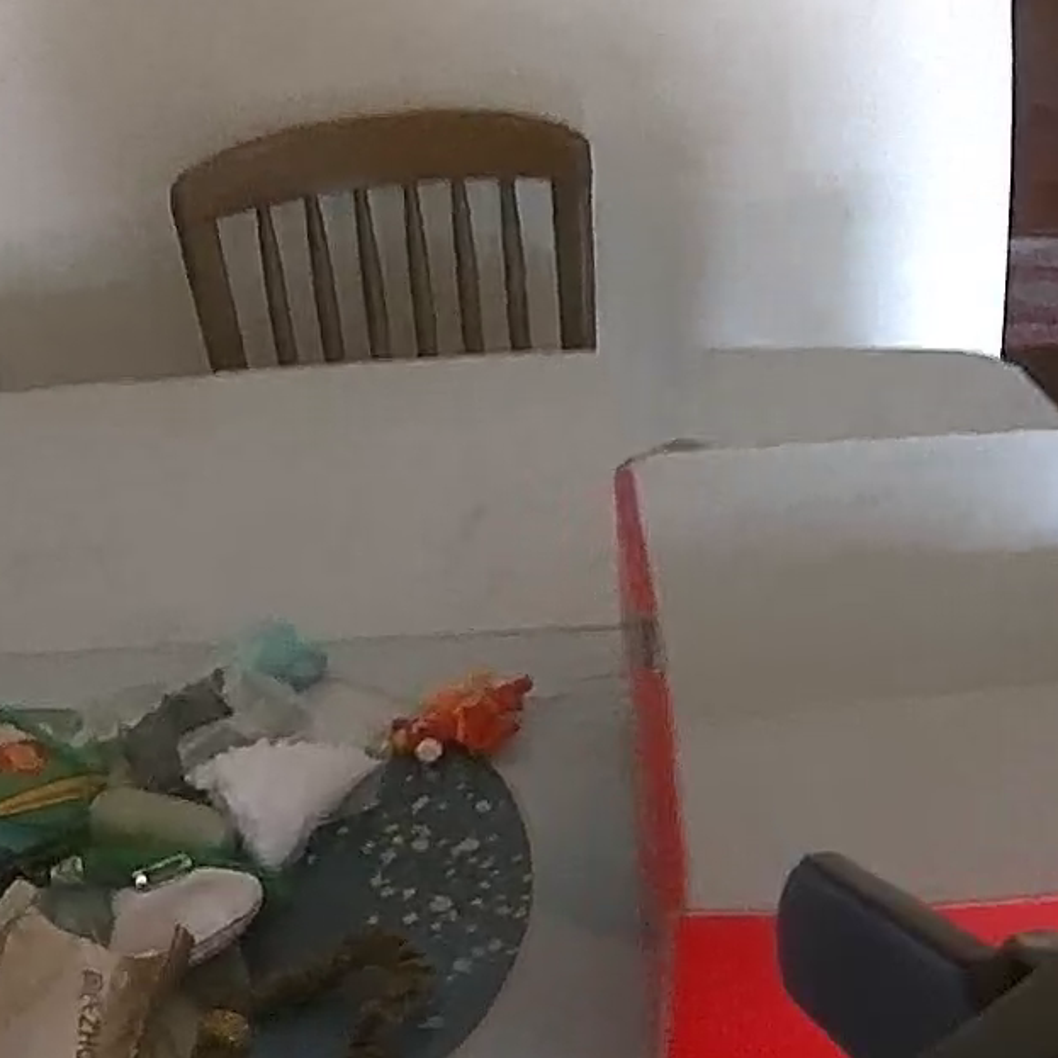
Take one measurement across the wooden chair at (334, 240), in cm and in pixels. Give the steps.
Physical span ~ 44.3 cm
Edges: (179, 250), (593, 226)
Span in pixels = sqrt((593 - 179)**2 + (250 - 226)**2) = 415 px
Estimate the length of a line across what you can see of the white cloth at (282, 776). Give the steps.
Physical span ~ 3.9 cm
Edges: (251, 744), (326, 820)
Span in pixels = sqrt((326 - 251)**2 + (820 - 744)**2) = 107 px
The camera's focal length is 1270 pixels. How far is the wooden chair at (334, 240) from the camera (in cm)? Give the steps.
Distance = focal length * physical span / span in pixels = 1270 * 44.3 / 415 = 135.6 cm
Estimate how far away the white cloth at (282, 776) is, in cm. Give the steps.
Distance = focal length * physical span / span in pixels = 1270 * 3.9 / 107 = 46.3 cm
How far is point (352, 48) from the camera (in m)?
1.318
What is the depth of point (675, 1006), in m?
0.269
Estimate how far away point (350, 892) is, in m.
0.421
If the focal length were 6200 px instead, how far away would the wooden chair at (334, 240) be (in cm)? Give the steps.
Distance = focal length * physical span / span in pixels = 6200 * 44.3 / 415 = 661.8 cm
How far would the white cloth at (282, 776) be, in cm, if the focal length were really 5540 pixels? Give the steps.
Distance = focal length * physical span / span in pixels = 5540 * 3.9 / 107 = 201.9 cm
